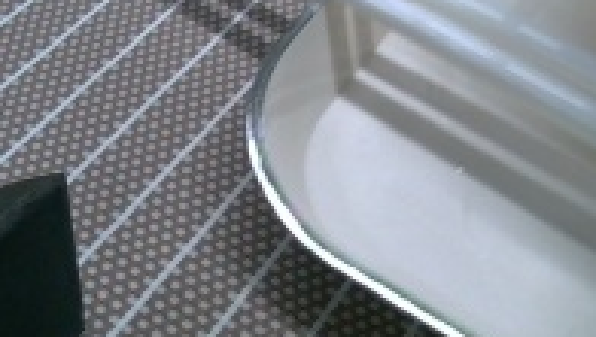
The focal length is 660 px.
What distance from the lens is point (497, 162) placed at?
118 mm

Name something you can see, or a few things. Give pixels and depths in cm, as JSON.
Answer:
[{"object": "white tray", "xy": [457, 250], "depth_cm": 11.0}, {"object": "striped placemat", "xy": [74, 125], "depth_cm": 12.6}]

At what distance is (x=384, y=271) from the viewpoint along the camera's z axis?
108mm

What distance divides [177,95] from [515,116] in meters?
0.065

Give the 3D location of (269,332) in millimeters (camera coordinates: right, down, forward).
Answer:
(-4, 26, 105)

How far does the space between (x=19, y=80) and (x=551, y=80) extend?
100 mm

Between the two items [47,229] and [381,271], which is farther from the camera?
[381,271]

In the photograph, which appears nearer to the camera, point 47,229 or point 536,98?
point 47,229

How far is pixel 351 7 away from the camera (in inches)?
4.80

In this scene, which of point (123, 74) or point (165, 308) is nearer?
point (165, 308)

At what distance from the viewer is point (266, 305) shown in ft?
0.352

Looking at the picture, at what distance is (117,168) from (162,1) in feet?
0.137

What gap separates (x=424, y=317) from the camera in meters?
0.088

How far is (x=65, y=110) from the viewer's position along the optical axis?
0.418 ft

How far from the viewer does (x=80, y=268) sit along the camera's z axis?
0.365ft

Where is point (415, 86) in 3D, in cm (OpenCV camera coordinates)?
(2.3, -1.6, 12.7)

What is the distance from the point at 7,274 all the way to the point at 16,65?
0.241 ft

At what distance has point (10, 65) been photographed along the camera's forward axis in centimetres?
13.3
